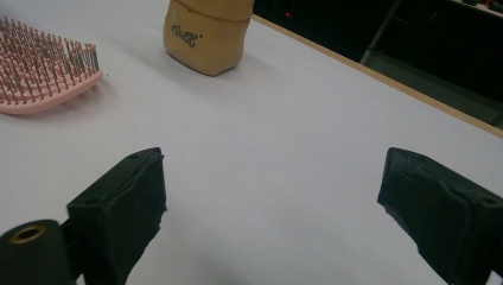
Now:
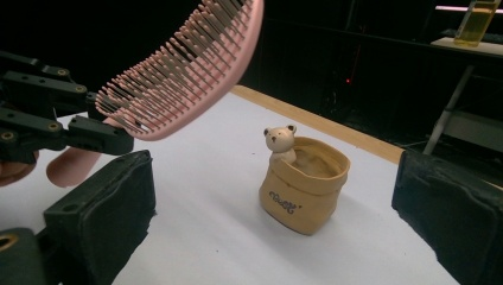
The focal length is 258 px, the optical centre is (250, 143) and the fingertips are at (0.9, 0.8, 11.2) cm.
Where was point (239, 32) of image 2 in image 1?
out of view
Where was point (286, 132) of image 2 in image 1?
out of view
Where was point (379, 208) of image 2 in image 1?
[288, 72]
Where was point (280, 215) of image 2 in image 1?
[183, 54]
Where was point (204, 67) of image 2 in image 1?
out of view
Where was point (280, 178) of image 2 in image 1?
[181, 4]
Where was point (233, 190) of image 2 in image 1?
[136, 38]
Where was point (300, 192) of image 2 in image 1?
[201, 17]
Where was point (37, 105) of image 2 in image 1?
out of view
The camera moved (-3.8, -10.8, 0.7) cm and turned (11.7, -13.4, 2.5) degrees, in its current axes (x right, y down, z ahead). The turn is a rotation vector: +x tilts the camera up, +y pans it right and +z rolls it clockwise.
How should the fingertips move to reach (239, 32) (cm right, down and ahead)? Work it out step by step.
In image 1: out of view, so can't triangulate
Depth ≈ 13.4 cm
Right of the camera = (x - centre x) × depth / focal length = (239 - 250) × 13.4 / 258 = -0.6 cm
Down from the camera = (y - centre y) × depth / focal length = (32 - 143) × 13.4 / 258 = -5.8 cm
Offset = (right, down, depth) - fingertips = (-0.6, -5.8, 13.4) - (0.9, 0.8, 11.2) = (-1.5, -6.6, 2.2) cm
Between the fingers? no
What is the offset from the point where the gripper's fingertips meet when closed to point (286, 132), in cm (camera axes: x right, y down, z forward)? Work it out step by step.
In image 1: out of view, so can't triangulate
Depth ≈ 24.4 cm
Right of the camera = (x - centre x) × depth / focal length = (286 - 250) × 24.4 / 258 = 3.4 cm
Down from the camera = (y - centre y) × depth / focal length = (132 - 143) × 24.4 / 258 = -1.0 cm
Offset = (right, down, depth) - fingertips = (3.4, -1.0, 24.4) - (0.9, 0.8, 11.2) = (2.5, -1.8, 13.2) cm
Between the fingers? no
